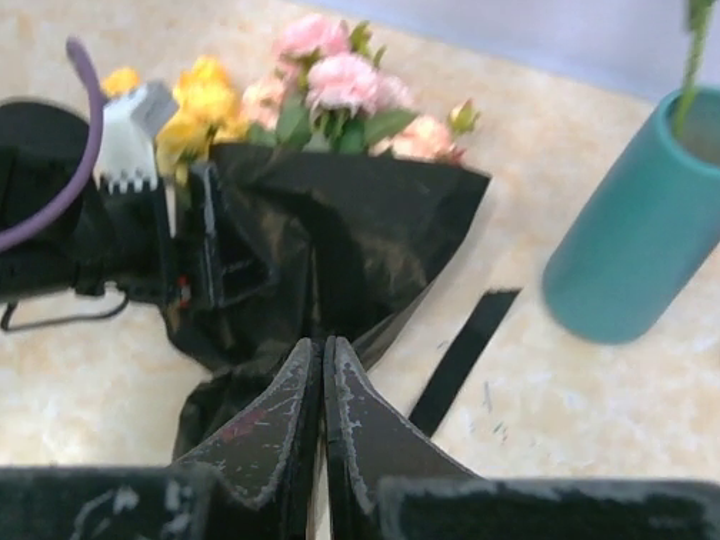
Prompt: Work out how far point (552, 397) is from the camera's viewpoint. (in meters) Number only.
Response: 0.505

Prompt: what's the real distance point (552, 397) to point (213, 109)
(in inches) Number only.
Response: 14.9

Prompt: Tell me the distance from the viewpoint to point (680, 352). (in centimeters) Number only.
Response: 52.4

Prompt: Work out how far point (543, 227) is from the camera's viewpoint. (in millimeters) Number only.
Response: 581

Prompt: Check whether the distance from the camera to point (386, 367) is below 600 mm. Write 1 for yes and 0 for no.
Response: 1

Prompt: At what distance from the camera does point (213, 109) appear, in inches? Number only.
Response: 21.4

